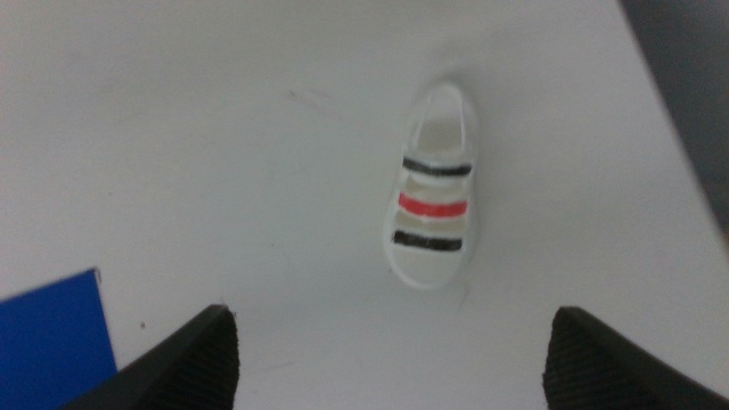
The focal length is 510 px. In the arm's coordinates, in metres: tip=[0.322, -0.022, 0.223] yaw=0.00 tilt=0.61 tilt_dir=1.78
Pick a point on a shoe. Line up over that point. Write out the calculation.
Shoe: pixel (433, 204)
Going straight down, the gripper lands at: (423, 339)
Error right in the image ≈ 0.010 m
Error up in the image ≈ 0.076 m
Image right, in the arm's axes = (cos(yaw), sin(yaw)) = (cos(0.00), sin(0.00)) = (1.000, 0.000)
Image up, in the arm's axes = (-sin(yaw), cos(yaw)) = (0.000, 1.000)
Move = error right × image right + error up × image up = 0.010 × (1.000, 0.000) + 0.076 × (0.000, 1.000) = (0.010, 0.076) m
Target = tip + move = (0.322, -0.022) + (0.010, 0.076) = (0.332, 0.054) m
Length of the move = √(0.010² + 0.076²) = 0.077 m
Already lined up (within 0.02 m)? 0.077 ≥ 0.02, so no
